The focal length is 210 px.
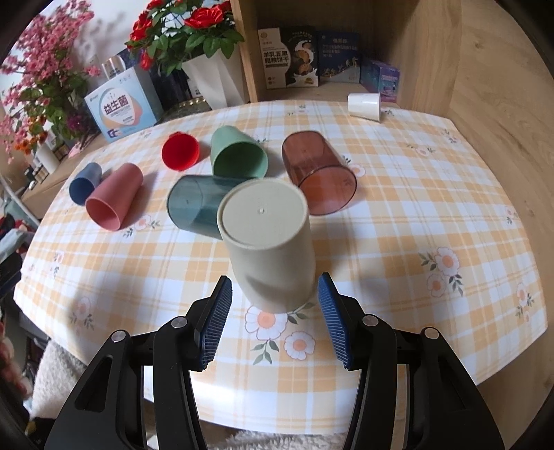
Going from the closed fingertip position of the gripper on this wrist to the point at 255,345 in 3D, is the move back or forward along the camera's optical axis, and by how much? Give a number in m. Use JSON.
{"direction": "forward", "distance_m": 0.038}

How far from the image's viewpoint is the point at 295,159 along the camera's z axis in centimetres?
22.2

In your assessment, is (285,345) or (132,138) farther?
(132,138)

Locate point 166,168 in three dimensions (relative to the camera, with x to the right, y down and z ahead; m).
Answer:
(-0.194, -0.111, 0.343)

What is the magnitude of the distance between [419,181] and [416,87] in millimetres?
331

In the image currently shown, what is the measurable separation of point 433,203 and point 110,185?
460 mm

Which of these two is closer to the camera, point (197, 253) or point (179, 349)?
point (179, 349)

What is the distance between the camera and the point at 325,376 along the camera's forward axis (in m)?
0.144

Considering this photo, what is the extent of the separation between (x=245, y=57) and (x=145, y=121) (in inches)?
16.79

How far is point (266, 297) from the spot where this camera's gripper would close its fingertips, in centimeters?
2.6

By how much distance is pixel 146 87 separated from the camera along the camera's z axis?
1.579 feet

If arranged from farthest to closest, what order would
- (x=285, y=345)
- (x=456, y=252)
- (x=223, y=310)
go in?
(x=456, y=252), (x=285, y=345), (x=223, y=310)

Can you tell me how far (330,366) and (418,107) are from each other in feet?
1.973

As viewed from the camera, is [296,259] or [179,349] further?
[296,259]

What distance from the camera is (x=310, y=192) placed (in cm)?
21.0

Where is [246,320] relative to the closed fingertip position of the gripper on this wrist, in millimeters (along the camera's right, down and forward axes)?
(-26, 46, 53)

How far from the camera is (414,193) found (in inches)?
9.69

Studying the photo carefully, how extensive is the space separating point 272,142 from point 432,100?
46.0cm

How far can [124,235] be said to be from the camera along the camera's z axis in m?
0.262

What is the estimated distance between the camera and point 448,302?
0.158 metres

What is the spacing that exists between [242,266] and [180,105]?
2.528 feet

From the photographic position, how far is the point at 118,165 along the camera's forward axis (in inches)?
15.71

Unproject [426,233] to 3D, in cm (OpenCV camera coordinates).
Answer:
(18.2, 0.4, 20.9)

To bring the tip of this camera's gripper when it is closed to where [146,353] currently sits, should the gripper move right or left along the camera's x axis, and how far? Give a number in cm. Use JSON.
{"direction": "left", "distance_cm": 5.0}

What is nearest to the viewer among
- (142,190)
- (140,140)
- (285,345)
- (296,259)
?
(296,259)

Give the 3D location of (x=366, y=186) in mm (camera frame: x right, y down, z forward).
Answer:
(124, -58, 261)

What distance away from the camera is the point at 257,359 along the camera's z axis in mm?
160
